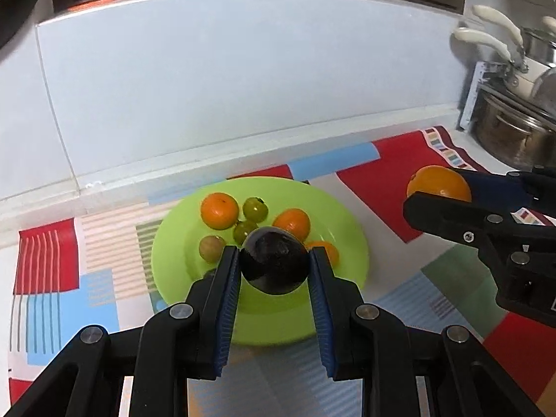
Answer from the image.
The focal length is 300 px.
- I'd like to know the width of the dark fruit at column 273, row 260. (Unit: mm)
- ~28 mm.
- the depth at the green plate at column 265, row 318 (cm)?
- ~23.6 cm.
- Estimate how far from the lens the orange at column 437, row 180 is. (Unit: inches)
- ~5.1 in.
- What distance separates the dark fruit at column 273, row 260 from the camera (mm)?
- ~108 mm.
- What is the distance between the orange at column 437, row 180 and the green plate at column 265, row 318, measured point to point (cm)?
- ~18.0 cm.
